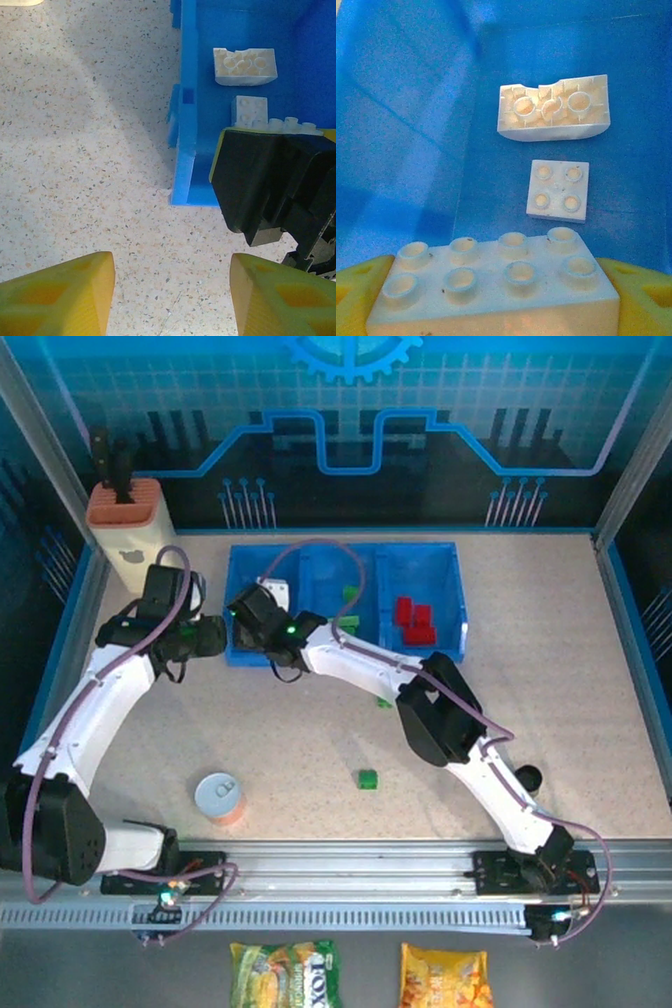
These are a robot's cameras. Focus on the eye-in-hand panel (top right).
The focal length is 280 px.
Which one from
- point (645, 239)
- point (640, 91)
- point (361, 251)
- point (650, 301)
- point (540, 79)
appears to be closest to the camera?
point (650, 301)

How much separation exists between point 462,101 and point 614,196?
0.114m

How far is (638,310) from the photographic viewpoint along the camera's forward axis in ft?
0.212

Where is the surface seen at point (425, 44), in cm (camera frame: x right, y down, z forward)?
(-4.2, -6.6, 14.5)

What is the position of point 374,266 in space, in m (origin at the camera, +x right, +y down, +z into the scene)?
(-0.039, 0.030, 0.080)

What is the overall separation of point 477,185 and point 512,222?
0.035 metres

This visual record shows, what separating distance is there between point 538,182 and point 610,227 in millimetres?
48

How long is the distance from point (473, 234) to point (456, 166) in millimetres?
46

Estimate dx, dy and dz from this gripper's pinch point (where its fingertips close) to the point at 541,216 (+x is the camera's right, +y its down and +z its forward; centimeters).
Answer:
(2.4, -0.8, 6.3)

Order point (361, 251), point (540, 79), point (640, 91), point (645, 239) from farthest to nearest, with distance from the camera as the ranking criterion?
1. point (540, 79)
2. point (640, 91)
3. point (645, 239)
4. point (361, 251)

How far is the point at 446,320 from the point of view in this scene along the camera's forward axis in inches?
2.51

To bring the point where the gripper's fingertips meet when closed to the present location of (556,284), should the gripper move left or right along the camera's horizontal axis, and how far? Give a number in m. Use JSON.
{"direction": "right", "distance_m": 0.017}

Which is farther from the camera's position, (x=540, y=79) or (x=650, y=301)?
(x=540, y=79)

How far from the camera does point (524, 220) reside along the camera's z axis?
17.0cm

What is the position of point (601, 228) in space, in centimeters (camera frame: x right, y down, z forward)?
(5.5, 3.4, 15.8)

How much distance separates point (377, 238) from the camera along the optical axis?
0.115m

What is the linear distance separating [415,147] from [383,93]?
0.105 ft

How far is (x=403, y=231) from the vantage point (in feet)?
0.431

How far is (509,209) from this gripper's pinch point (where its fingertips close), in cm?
8.3

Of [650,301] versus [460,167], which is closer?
[650,301]

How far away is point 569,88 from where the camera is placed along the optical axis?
0.544 feet

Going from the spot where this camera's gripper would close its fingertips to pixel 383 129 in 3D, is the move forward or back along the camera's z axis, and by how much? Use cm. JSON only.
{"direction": "forward", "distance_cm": 2.5}

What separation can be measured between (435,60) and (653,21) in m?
0.144

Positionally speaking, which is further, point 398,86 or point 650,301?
point 398,86

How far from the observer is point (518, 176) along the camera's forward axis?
0.179 metres

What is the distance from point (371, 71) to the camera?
11.0cm

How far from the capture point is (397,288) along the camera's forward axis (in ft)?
0.239
